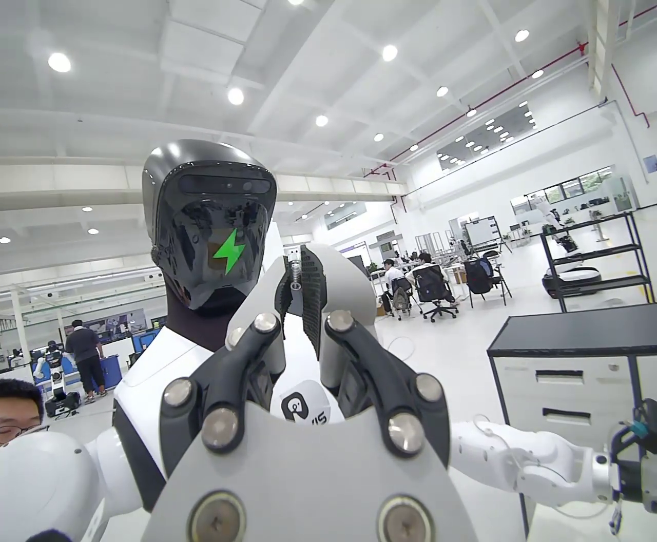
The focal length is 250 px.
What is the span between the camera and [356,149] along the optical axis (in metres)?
6.307

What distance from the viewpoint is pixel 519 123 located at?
575.2 cm

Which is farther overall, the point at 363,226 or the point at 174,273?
the point at 363,226

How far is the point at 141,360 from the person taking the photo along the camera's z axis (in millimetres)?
308

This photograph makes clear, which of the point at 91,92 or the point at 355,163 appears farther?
the point at 355,163

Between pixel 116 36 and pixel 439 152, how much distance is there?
755.3 cm

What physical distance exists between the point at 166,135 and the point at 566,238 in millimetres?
6016

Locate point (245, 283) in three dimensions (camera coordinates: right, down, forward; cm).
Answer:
(-10.3, 3.3, 36.6)

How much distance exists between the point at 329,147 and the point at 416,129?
233.4 cm

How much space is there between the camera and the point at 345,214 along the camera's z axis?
24.018 feet

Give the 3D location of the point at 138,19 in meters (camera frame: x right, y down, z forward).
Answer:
(-2.030, -2.815, 2.645)

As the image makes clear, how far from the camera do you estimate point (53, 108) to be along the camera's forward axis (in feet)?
10.408

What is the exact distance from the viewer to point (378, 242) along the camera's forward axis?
23.435 ft

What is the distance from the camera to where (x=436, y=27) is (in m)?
3.562

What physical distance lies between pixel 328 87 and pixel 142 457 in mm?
5255

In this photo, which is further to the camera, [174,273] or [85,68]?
[85,68]

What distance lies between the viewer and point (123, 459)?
0.780 feet

